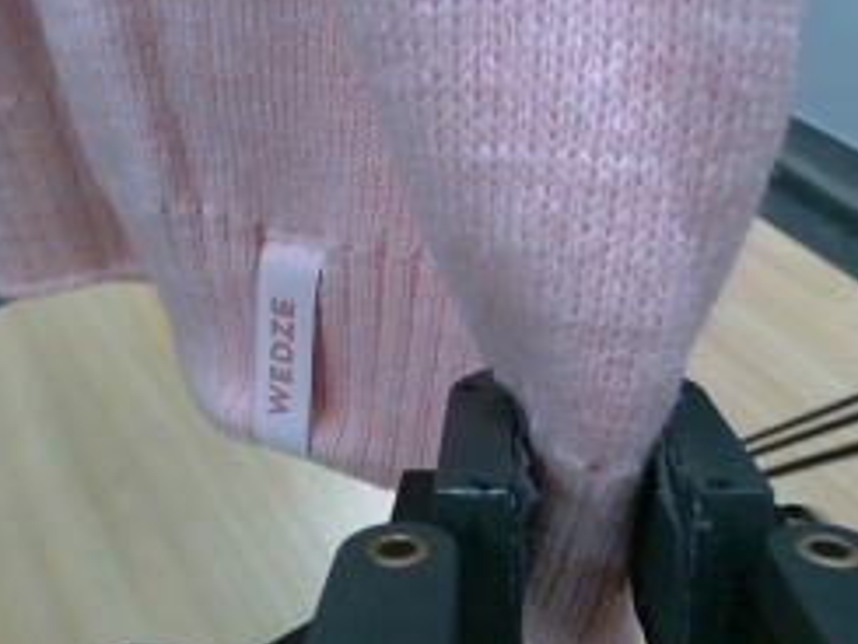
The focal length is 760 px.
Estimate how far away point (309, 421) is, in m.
0.164
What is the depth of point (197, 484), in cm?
37.0
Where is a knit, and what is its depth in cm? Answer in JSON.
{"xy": [579, 540], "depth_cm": 9.2}
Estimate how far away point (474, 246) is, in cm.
8.0
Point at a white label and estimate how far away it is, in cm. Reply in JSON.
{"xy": [288, 344], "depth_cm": 15.1}
